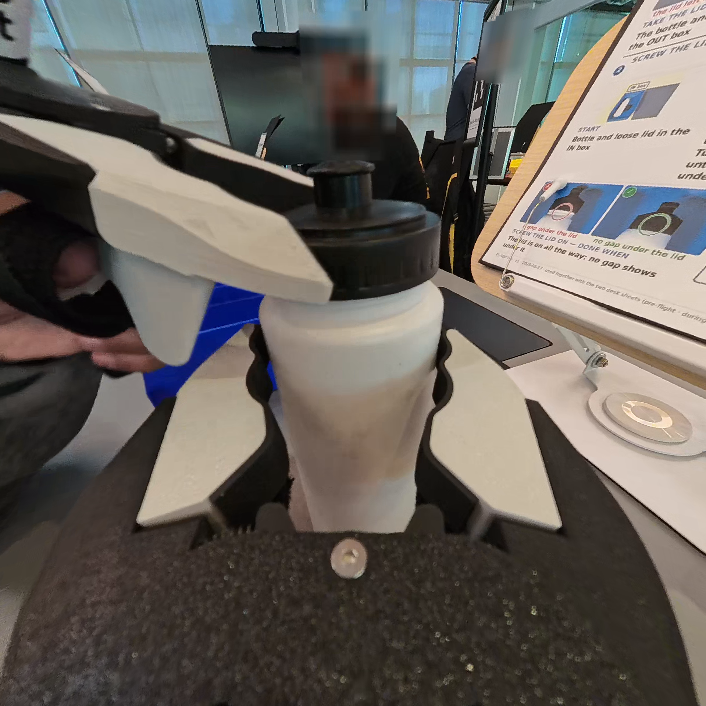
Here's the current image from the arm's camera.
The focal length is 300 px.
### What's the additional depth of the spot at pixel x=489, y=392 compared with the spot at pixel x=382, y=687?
Taking the spot at pixel x=382, y=687 as the reference, the spot at pixel x=489, y=392 is farther away by 5.2cm.

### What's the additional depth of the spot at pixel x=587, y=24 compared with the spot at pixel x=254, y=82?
Taking the spot at pixel x=254, y=82 as the reference, the spot at pixel x=587, y=24 is farther away by 196.6cm.

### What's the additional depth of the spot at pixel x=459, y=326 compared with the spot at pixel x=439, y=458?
Taking the spot at pixel x=439, y=458 as the reference, the spot at pixel x=459, y=326 is farther away by 39.4cm.

